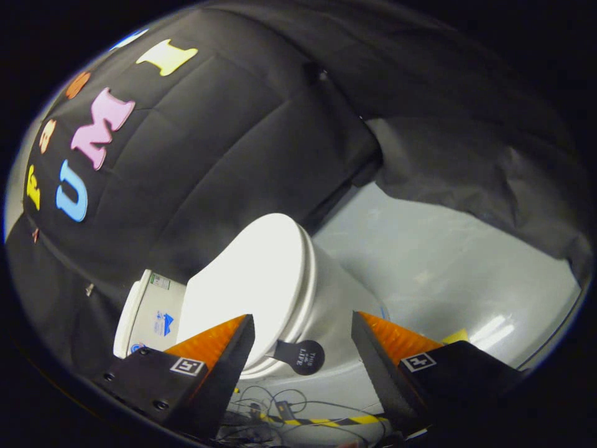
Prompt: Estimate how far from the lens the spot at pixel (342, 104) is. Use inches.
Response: 20.6 inches

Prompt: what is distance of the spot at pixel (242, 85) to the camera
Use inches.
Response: 17.0 inches

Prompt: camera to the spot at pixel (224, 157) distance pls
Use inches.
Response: 21.0 inches

